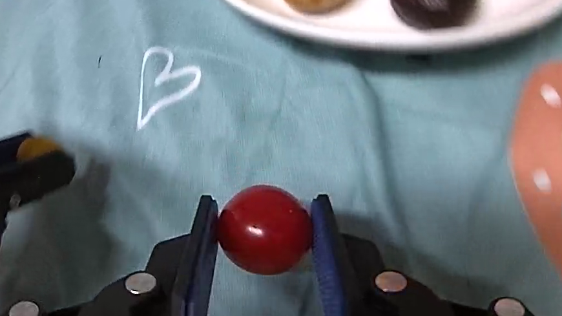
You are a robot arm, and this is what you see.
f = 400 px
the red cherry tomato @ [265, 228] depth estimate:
11.1 centimetres
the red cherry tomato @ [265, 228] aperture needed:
2.9 centimetres
